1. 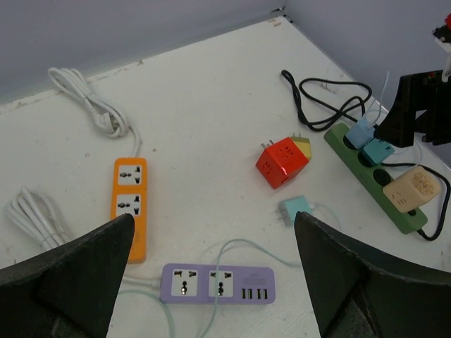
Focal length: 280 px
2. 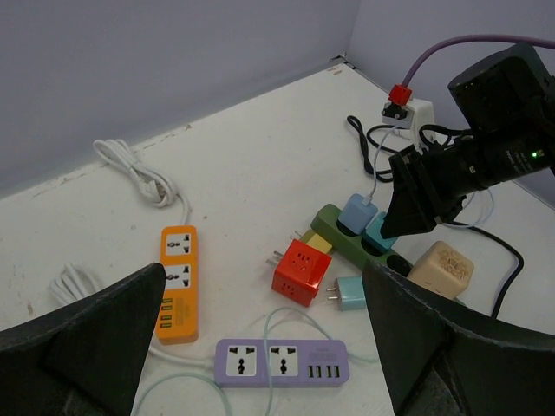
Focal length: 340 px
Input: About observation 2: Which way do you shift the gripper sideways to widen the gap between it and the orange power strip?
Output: right
